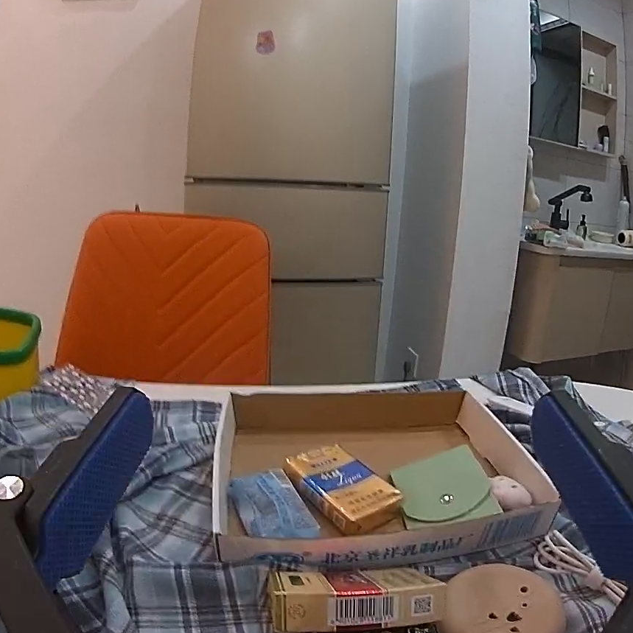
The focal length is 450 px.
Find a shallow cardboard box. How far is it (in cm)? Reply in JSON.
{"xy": [387, 429], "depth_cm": 42.4}
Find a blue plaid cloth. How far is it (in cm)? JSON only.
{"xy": [178, 625], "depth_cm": 18.3}
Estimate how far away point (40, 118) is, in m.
1.33
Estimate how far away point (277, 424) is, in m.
0.41
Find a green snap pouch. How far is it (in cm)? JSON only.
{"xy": [444, 488], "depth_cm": 31.2}
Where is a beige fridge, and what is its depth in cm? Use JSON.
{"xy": [297, 29], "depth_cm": 103.2}
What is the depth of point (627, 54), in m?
1.85
